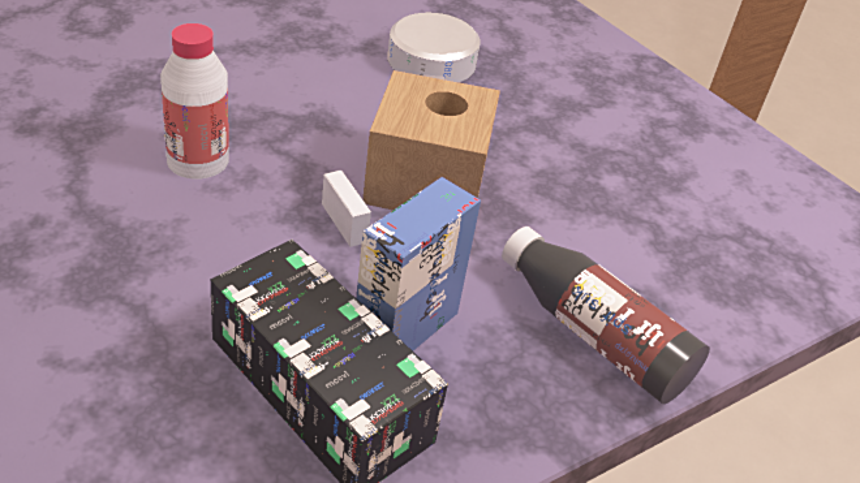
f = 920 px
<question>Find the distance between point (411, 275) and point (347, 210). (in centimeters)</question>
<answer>13</answer>
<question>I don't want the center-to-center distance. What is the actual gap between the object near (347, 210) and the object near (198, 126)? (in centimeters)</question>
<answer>9</answer>
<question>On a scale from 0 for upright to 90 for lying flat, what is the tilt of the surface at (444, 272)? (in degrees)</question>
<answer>0</answer>
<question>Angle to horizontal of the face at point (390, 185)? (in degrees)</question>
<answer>90</answer>
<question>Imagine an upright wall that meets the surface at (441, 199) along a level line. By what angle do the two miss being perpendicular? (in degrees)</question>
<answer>0</answer>
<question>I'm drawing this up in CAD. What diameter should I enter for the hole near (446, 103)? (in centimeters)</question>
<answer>3</answer>
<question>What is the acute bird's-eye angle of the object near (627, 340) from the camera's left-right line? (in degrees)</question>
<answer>48</answer>
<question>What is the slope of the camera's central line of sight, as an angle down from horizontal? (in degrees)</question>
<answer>42</answer>
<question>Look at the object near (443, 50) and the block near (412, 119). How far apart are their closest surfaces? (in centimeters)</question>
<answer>9</answer>
